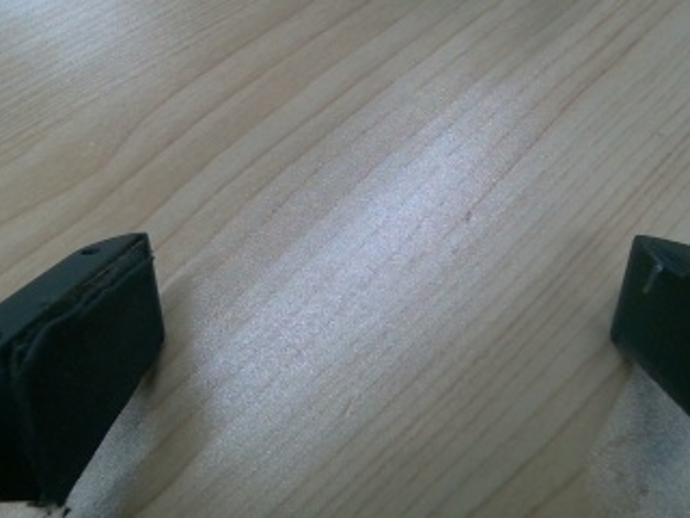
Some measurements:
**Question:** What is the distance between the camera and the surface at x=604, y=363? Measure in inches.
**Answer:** 3.7 inches

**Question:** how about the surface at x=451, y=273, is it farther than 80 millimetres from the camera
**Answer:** Yes

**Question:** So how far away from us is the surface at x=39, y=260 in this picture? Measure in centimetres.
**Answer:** 10.5 centimetres

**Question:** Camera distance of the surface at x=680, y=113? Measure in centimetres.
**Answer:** 11.9 centimetres

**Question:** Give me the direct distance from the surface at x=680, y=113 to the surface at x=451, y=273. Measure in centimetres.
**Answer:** 7.8 centimetres

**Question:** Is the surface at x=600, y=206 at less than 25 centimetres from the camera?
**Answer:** Yes

